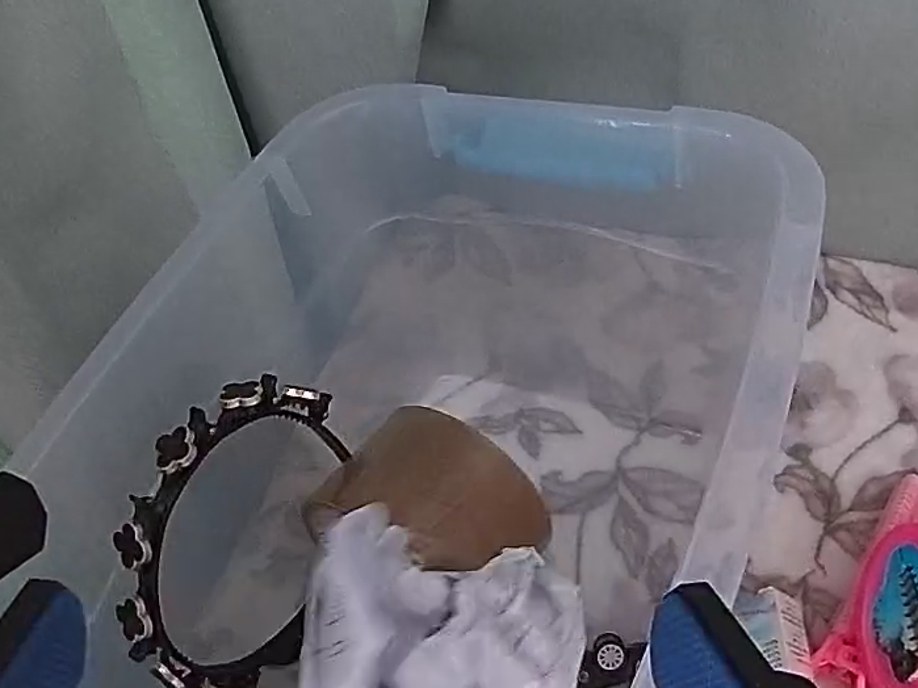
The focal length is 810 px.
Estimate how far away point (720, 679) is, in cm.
8.7
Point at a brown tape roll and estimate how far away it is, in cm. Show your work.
Pixel: (451, 490)
Edges: (342, 464), (549, 522)
Size in the image = √((549 − 342)² + (522 − 464)²) = 215 px
Physical size ≈ 8.3 cm
Distance = focal length × physical size / size in the image = 810 × 8.3 / 215 = 31.3 cm
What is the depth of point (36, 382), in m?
0.30
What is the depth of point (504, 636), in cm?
22.3
